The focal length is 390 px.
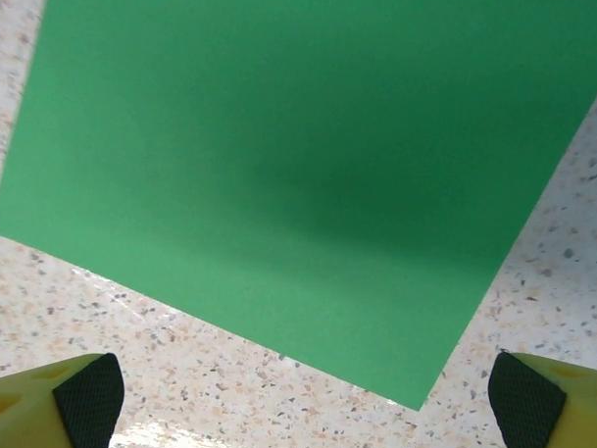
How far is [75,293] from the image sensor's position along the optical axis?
16.4 centimetres

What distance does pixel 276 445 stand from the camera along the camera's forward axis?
169 mm

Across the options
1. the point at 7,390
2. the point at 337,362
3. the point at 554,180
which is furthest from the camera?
the point at 337,362

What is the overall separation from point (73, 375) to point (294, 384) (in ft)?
0.34

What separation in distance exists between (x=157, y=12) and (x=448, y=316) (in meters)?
0.16

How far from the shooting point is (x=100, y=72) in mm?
146

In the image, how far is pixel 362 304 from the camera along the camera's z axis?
154 mm

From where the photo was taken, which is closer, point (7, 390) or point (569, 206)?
point (7, 390)

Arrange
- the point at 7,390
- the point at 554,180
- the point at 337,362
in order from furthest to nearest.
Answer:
the point at 337,362
the point at 554,180
the point at 7,390

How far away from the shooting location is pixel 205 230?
0.504ft

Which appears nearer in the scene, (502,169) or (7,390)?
(7,390)

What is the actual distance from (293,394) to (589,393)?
4.66 inches

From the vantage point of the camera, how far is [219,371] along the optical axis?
0.17 m

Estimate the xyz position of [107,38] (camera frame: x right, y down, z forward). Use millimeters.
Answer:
(-71, -69, 143)

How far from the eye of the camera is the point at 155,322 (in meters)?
0.16

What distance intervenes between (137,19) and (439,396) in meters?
0.19

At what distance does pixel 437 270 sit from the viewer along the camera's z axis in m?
0.15

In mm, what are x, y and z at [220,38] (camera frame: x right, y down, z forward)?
(-28, -67, 140)

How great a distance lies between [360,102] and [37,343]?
173 millimetres

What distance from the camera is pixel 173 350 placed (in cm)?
16.5

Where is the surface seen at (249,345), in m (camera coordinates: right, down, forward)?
(-0.021, 0.051, 0.161)

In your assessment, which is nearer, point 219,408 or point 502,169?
point 502,169
